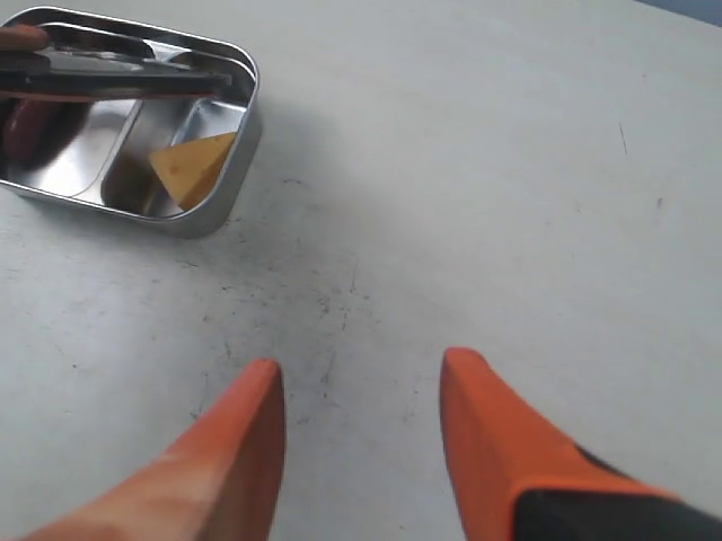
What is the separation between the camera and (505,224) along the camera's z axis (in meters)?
0.409

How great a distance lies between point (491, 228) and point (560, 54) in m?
0.167

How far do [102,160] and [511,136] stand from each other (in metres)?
0.325

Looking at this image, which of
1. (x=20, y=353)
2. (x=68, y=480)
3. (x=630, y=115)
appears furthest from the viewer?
(x=630, y=115)

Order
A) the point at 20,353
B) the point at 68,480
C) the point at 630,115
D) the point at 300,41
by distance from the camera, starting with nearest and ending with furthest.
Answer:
1. the point at 68,480
2. the point at 20,353
3. the point at 630,115
4. the point at 300,41

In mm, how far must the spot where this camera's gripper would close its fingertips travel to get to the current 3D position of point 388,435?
258

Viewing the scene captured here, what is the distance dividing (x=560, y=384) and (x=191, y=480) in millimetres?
337

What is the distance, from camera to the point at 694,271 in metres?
0.388

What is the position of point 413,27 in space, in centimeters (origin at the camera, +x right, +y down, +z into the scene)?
(4.7, -18.9, 47.9)

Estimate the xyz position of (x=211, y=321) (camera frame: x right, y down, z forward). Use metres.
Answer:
(-0.105, 0.053, 0.397)

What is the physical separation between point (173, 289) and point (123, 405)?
8.5 centimetres

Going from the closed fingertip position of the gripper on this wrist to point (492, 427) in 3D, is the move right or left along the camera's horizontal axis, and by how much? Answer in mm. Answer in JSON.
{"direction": "right", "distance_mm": 19}

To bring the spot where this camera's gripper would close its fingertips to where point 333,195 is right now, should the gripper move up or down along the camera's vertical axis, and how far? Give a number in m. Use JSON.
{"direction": "up", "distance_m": 0.074}

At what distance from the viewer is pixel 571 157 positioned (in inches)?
16.74

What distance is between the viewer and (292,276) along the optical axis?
1.328 ft

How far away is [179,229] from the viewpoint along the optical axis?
15.42 inches

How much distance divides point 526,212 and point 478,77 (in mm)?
125

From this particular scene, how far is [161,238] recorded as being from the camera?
1.386ft

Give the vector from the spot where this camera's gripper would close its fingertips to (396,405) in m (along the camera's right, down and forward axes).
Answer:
(0.023, 0.071, 0.248)

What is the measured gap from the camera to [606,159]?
0.423 metres

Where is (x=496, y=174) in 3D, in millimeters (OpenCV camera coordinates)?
(105, -56, 424)

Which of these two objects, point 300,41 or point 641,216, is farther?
point 300,41

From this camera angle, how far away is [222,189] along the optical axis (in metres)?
0.383

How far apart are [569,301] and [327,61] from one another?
274mm

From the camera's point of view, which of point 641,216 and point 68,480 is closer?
point 68,480

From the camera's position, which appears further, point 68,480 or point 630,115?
point 630,115

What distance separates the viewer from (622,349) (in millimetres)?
372
